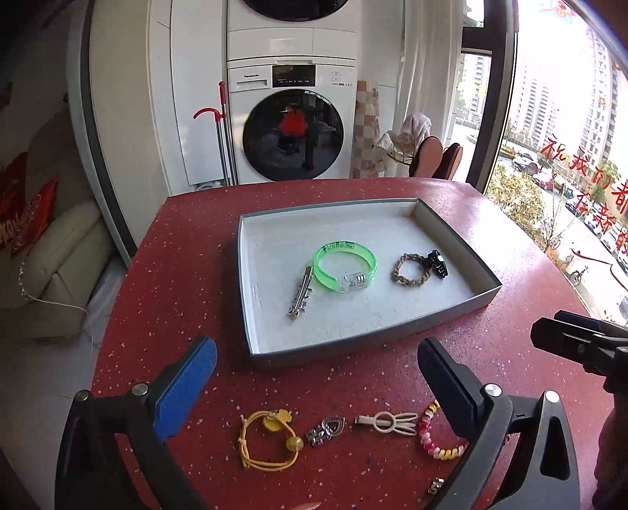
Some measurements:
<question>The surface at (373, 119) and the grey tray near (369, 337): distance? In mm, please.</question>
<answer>That's roughly 1278 mm.</answer>
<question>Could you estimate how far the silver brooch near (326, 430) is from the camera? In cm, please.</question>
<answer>It's roughly 15.8 cm from the lens.</answer>
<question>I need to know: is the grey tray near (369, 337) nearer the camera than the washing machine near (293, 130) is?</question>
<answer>Yes</answer>
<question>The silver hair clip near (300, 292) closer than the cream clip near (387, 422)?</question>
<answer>No</answer>
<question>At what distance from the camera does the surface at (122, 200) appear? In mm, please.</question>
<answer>Close to 733 mm.</answer>
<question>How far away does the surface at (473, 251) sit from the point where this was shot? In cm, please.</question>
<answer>That's 27.5 cm.</answer>
